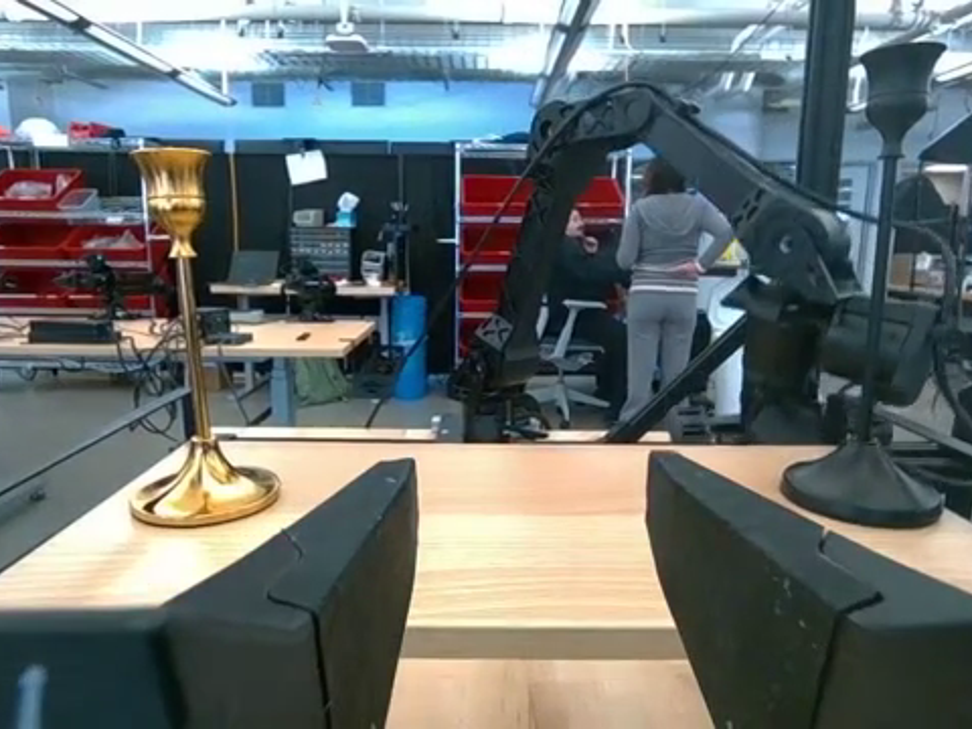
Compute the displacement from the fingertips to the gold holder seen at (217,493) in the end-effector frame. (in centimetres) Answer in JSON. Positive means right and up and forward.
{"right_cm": -12.9, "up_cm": -9.9, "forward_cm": 16.4}

